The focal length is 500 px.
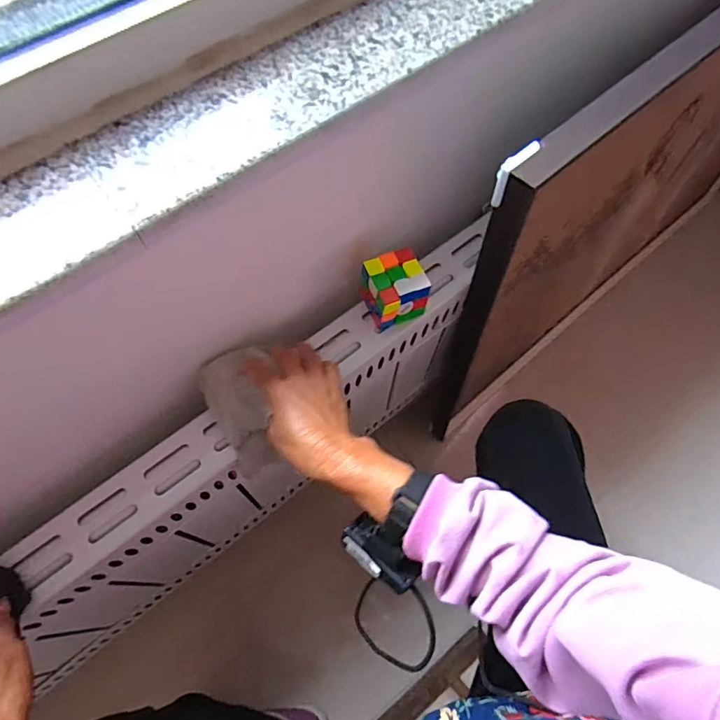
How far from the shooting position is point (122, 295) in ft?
1.41

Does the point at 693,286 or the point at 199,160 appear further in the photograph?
the point at 693,286

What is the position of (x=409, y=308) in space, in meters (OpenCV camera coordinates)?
(0.052, -0.053, 0.533)

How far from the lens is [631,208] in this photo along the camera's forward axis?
2.735 ft

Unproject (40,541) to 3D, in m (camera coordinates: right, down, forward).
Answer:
(-0.289, 0.165, 0.443)

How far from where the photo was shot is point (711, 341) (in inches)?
49.95

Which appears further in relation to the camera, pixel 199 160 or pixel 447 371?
pixel 447 371

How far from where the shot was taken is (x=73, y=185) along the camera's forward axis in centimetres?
33.8

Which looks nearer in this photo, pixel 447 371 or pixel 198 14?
pixel 198 14

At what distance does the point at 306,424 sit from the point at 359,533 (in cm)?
10.1

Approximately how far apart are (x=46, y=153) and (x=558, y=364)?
4.170 feet

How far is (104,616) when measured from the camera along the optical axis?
63.5 centimetres

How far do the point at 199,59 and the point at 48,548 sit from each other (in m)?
0.43

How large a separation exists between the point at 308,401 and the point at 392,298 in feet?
0.47

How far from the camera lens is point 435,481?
1.315 ft

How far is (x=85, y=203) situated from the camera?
1.091 feet

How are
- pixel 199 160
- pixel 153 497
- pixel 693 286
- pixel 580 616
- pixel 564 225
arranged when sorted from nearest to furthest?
pixel 580 616 < pixel 199 160 < pixel 153 497 < pixel 564 225 < pixel 693 286

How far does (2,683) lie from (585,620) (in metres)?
0.40

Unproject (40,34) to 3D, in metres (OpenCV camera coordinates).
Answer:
(-0.199, -0.202, 0.324)

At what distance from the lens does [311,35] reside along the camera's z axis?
1.338 feet

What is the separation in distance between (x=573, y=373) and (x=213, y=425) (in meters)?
1.12

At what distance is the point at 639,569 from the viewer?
31.7 cm

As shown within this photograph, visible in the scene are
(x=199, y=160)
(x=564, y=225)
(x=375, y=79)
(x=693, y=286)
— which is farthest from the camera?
(x=693, y=286)
